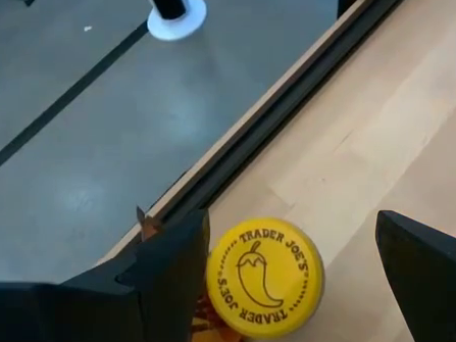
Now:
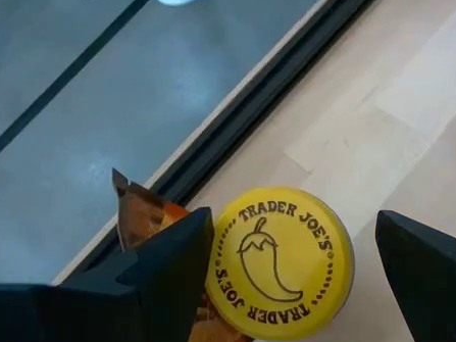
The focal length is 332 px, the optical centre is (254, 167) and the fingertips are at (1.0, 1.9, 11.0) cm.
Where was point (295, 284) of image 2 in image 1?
[278, 294]
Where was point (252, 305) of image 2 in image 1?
[244, 308]
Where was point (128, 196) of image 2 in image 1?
[146, 228]
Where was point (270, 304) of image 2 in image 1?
[258, 308]
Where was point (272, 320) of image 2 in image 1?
[258, 320]
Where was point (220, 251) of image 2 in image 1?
[223, 264]
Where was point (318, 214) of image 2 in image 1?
[299, 242]
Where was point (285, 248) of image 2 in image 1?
[273, 266]
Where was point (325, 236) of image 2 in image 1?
[304, 259]
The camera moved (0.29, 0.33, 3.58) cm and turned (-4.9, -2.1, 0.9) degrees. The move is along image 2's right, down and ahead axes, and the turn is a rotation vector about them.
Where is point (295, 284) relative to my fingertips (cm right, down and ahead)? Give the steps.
Match in image 1: (278, 294)
Lens distortion: small
With the camera's turn undone = (278, 294) rotated by (4.9, 2.1, -0.9) degrees = (291, 262)
Shift in y = 262 - 284 = -22 px
Pixels from centre = 262 - 167 = 95 px
Depth = (focal length × move down - pixels from centre × move ahead) / shift = (332 × 0.33 - 95 × 3.58) / (-22) = (109.56 - 340.1) / (-22) = -230.54 / (-22) = 10.5 cm
Right of the camera = (x - centre x) × depth / focal length = (295 - 254) × 10.5 / 332 = 1.3 cm
Down from the camera = (y - centre y) × depth / focal length = (284 - 167) × 10.5 / 332 = 3.7 cm
Offset = (right, down, depth) - fingertips = (1.3, 3.7, 10.5) - (1.0, 1.9, 11.0) = (0.3, 1.8, -0.5) cm
Between the fingers? maybe
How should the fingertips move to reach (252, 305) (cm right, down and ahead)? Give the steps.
Match in image 1: (244, 308)
Lens distortion: small
With the camera's turn undone = (244, 308) rotated by (4.9, 2.1, -0.9) degrees = (258, 276)
Shift in y = 276 - 305 = -29 px
Pixels from centre = 276 - 167 = 109 px
Depth = (focal length × move down - pixels from centre × move ahead) / shift = (332 × 0.33 - 109 × 3.58) / (-29) = (109.56 - 390.22) / (-29) = -280.66 / (-29) = 9.7 cm
Right of the camera = (x - centre x) × depth / focal length = (252 - 254) × 9.7 / 332 = -0.1 cm
Down from the camera = (y - centre y) × depth / focal length = (305 - 167) × 9.7 / 332 = 4.0 cm
Offset = (right, down, depth) - fingertips = (-0.1, 4.0, 9.7) - (1.0, 1.9, 11.0) = (-1.1, 2.1, -1.3) cm
Between the fingers? maybe
